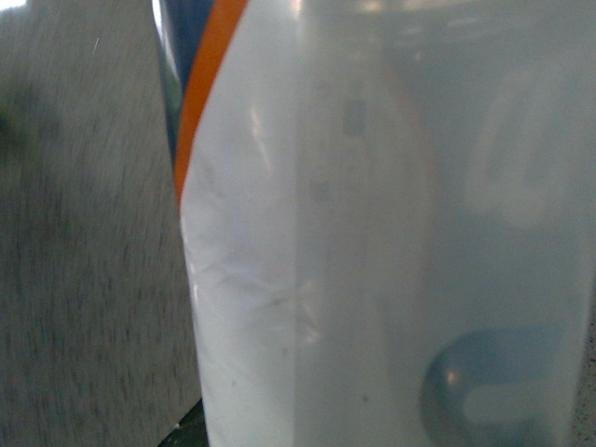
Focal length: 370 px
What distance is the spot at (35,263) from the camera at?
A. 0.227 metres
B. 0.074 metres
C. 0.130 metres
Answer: A. 0.227 metres
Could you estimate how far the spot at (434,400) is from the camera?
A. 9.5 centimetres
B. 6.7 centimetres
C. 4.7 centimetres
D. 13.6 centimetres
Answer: B. 6.7 centimetres
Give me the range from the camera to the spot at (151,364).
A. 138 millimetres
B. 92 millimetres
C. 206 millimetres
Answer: C. 206 millimetres
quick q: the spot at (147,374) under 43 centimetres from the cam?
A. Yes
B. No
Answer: A. Yes
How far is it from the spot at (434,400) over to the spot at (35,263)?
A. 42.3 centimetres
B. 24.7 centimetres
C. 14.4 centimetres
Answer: B. 24.7 centimetres
